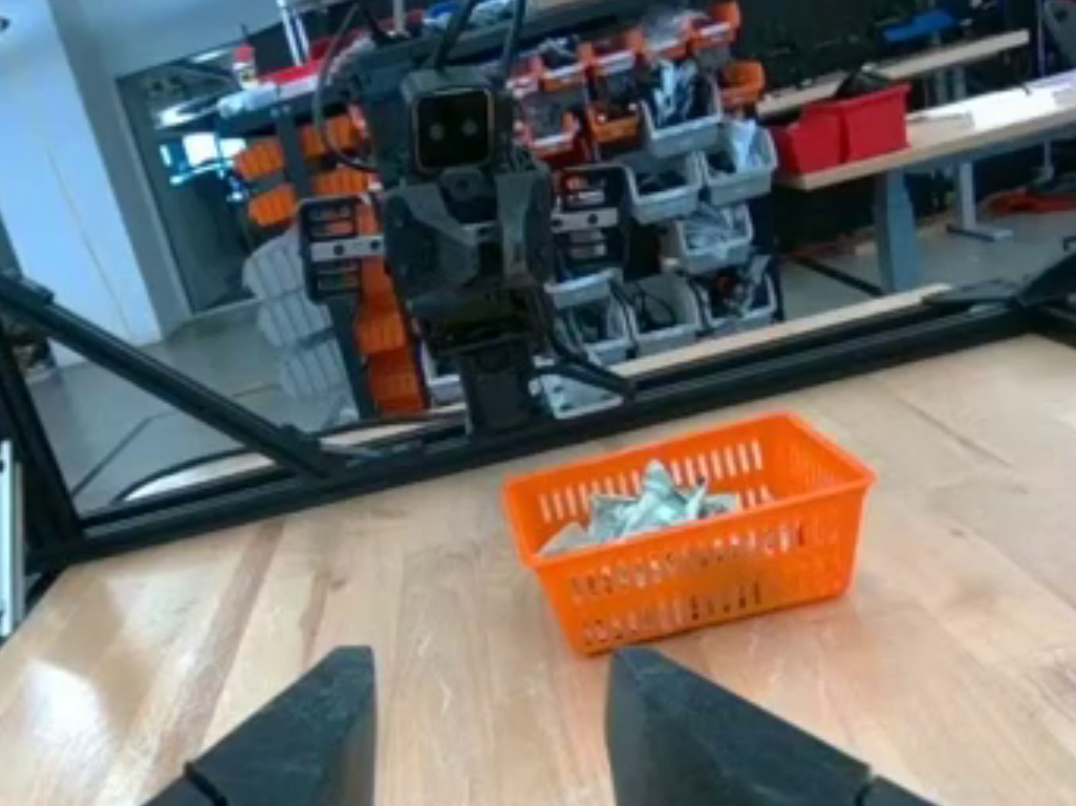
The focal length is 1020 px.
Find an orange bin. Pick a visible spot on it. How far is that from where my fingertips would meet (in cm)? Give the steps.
Where the fingertips would meet: at (491, 686), depth ≈ 10.9 cm
Orange bin: at (744, 565), depth ≈ 43.7 cm
Forward = object depth − fingertip depth = 43.7 − 10.9 = 32.8 cm
Right of the fingertips ≈ 14.0 cm
Down from the fingertips ≈ 0.4 cm
Straight-line distance = √(forward² + right² + down²) = √(32.8² + 14.0² + 0.4²) = 35.7 cm
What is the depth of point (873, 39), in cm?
365.0
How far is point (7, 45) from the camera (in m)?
4.833
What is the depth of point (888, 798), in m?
0.071
